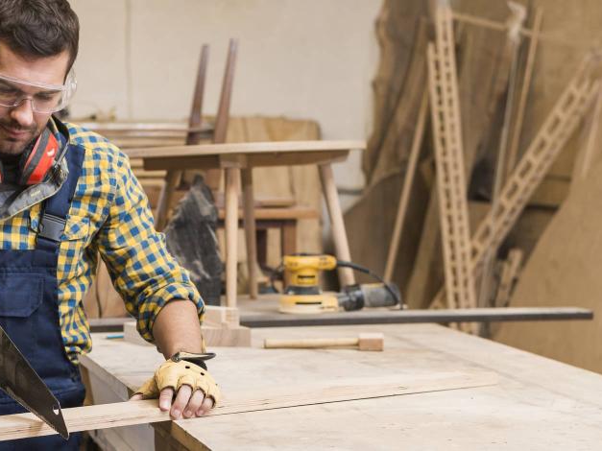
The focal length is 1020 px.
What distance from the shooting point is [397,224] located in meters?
6.29

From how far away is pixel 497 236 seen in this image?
5.66m

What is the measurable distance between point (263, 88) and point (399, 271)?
1433 mm

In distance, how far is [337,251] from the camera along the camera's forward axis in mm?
3957

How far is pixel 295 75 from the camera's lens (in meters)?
6.22

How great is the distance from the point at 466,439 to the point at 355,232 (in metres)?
4.51

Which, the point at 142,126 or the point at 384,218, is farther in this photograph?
the point at 384,218

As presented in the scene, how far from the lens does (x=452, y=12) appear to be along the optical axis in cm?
596

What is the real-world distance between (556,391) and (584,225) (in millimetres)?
2709

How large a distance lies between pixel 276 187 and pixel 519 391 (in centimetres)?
365

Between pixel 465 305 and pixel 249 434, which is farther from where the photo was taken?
pixel 465 305

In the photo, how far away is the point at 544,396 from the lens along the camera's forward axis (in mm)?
2317

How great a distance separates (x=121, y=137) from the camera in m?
4.72

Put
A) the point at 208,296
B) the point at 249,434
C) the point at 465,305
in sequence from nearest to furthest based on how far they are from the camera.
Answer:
the point at 249,434, the point at 208,296, the point at 465,305

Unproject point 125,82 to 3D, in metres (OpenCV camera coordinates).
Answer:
(-1.01, -0.82, 5.78)

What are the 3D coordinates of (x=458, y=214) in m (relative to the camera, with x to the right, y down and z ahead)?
(0.88, -0.06, 5.81)

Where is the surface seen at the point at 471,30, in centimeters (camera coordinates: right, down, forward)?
(101, -117, 619)

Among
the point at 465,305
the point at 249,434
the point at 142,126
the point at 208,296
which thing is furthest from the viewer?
the point at 465,305

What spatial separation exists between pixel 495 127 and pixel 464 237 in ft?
2.46

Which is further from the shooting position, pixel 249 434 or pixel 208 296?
pixel 208 296

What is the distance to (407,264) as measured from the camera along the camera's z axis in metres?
6.49

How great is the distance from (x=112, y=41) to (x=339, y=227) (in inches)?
95.2

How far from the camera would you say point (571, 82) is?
5.32 m
